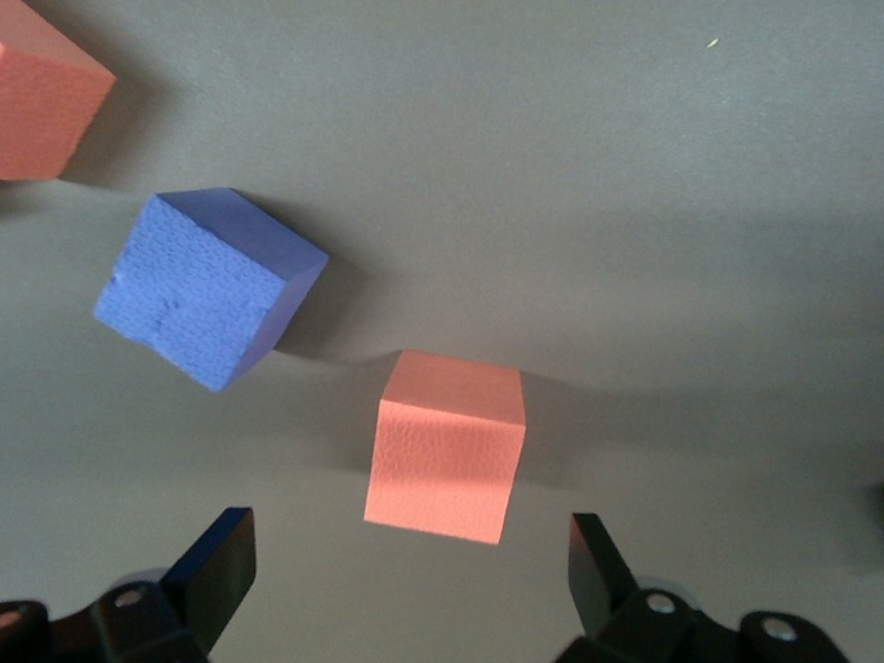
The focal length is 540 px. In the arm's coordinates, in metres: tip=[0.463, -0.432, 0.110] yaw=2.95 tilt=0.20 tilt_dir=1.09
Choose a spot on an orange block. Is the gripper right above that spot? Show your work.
Orange block: at (449, 435)
Where the gripper would land: (428, 454)
Gap right in the image ≈ 0.009 m
Gap up in the image ≈ 0.008 m
Image right, in the arm's axes = (cos(yaw), sin(yaw)) = (cos(2.95), sin(2.95)) = (-0.982, 0.190)
Image up, in the arm's axes = (-sin(yaw), cos(yaw)) = (-0.190, -0.982)
Move = gap right * image right + gap up * image up = 0.009 * (-0.982, 0.190) + 0.008 * (-0.190, -0.982) = (-0.010, -0.006) m
Target = tip + move = (0.463, -0.432) + (-0.010, -0.006) = (0.453, -0.438) m
Length of the move = sqrt((-0.010)^2 + (-0.006)^2) = 0.012 m
Lined up (within 0.02 m)? 0.012 < 0.02, so yes
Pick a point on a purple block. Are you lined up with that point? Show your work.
Purple block: at (210, 282)
Where the gripper would land: (428, 454)
Gap right in the image ≈ -0.081 m
Gap up in the image ≈ 0.070 m
Image right, in the arm's axes = (cos(yaw), sin(yaw)) = (cos(2.95), sin(2.95)) = (-0.982, 0.190)
Image up, in the arm's axes = (-sin(yaw), cos(yaw)) = (-0.190, -0.982)
Move = gap right * image right + gap up * image up = -0.081 * (-0.982, 0.190) + 0.070 * (-0.190, -0.982) = (0.066, -0.084) m
Target = tip + move = (0.463, -0.432) + (0.066, -0.084) = (0.529, -0.516) m
Length of the move = sqrt(0.066^2 + (-0.084)^2) = 0.107 m
Lined up (within 0.02 m)? 0.107 >= 0.02, so no
